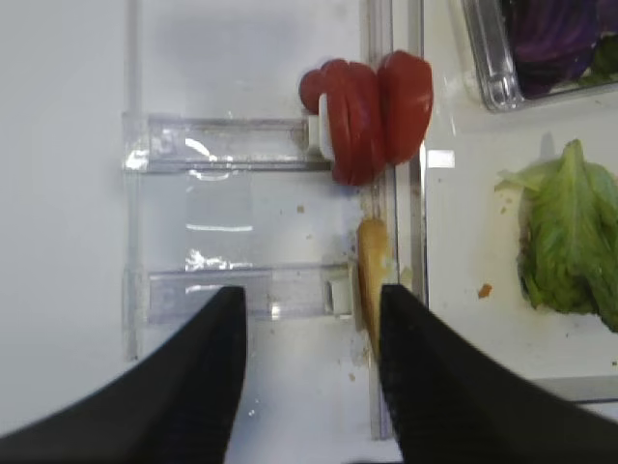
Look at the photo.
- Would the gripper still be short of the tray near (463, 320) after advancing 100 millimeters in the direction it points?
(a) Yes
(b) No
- a
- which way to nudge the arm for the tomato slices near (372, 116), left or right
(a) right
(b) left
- a
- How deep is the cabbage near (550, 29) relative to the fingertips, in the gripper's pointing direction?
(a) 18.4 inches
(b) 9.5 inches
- b
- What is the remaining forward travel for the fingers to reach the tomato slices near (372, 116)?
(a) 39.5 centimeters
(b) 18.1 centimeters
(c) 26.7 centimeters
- b
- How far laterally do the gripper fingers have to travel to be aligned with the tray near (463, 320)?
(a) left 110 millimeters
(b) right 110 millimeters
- b
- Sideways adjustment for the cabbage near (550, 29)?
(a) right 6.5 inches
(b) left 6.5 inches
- a
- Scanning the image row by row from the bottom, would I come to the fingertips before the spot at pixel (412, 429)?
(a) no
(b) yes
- a
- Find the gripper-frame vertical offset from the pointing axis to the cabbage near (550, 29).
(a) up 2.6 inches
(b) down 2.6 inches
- a
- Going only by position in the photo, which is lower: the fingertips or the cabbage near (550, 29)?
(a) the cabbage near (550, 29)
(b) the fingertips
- b
